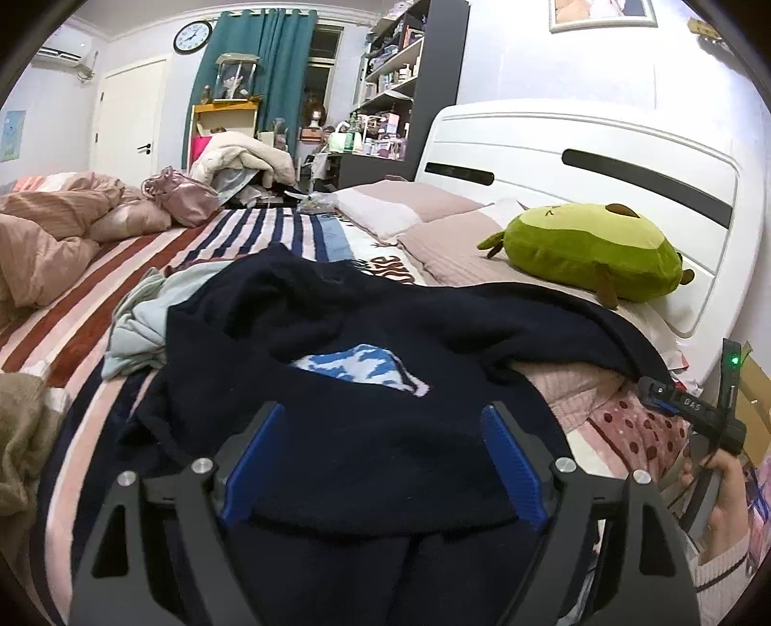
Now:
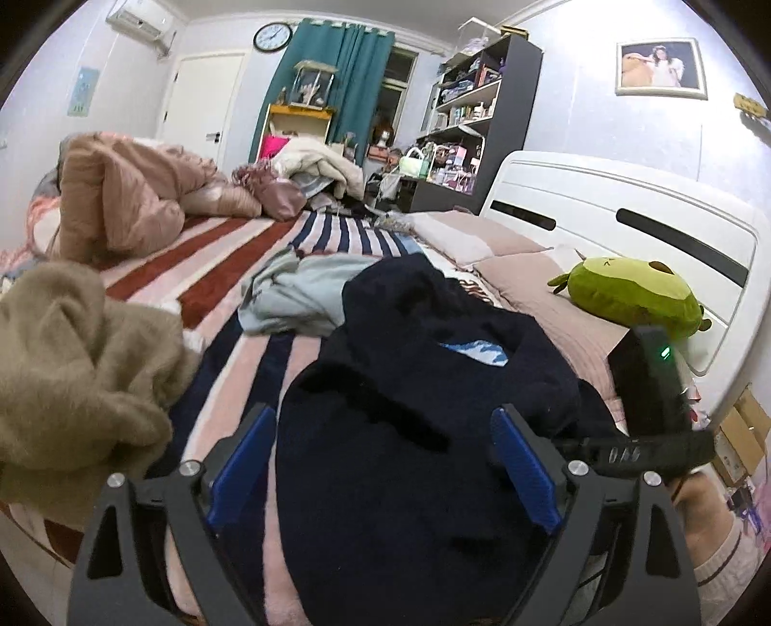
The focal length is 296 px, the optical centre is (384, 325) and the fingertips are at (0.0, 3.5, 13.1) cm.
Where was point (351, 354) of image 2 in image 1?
[163, 401]
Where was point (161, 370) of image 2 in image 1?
[16, 444]
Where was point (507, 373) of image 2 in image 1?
[377, 397]
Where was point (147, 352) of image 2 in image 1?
[12, 426]
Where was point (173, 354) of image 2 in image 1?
[26, 424]
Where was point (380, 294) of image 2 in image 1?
[209, 314]
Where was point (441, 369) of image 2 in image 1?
[290, 398]
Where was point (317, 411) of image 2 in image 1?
[142, 468]
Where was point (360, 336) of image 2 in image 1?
[179, 374]
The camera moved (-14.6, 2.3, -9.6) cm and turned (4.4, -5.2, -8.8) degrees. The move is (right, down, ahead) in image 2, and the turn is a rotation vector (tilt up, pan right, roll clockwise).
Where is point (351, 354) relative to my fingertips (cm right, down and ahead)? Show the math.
Match in image 1: (163, 401)
Lens distortion: too large to triangulate
Depth by eye ≈ 30.0 cm
Right of the camera = (x - centre x) × depth / focal length = (351 - 384) × 30.0 / 296 = -3.3 cm
Down from the camera = (y - centre y) × depth / focal length = (354 - 325) × 30.0 / 296 = 2.9 cm
Offset = (right, down, depth) - fingertips = (-3.3, 2.9, 30.0) - (0.0, 3.5, 13.1) = (-3.3, -0.6, 16.9) cm
Between the fingers? no
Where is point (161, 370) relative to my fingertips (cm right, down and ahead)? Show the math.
Match in image 1: (16, 444)
Lens distortion: too large to triangulate
Depth by eye ≈ 19.4 cm
Right of the camera ≈ -18.8 cm
Down from the camera ≈ 3.8 cm
Offset = (right, down, depth) - fingertips = (-18.8, 3.8, 19.4) - (0.0, 3.5, 13.1) = (-18.8, 0.3, 6.3) cm
Between the fingers? no
